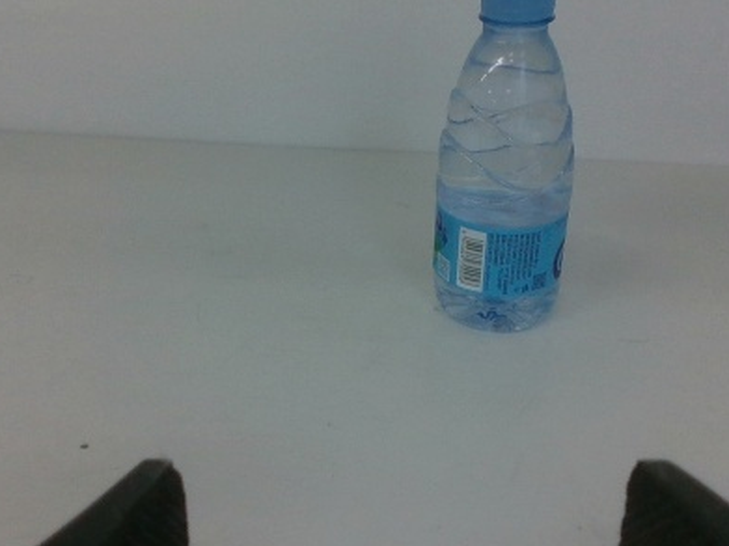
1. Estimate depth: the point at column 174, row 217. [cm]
55.0 cm
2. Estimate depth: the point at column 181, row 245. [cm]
51.3 cm
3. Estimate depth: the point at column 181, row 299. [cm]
45.8 cm
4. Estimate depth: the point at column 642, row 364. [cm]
40.0 cm
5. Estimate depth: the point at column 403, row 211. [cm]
55.6 cm
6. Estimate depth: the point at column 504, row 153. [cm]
37.7 cm
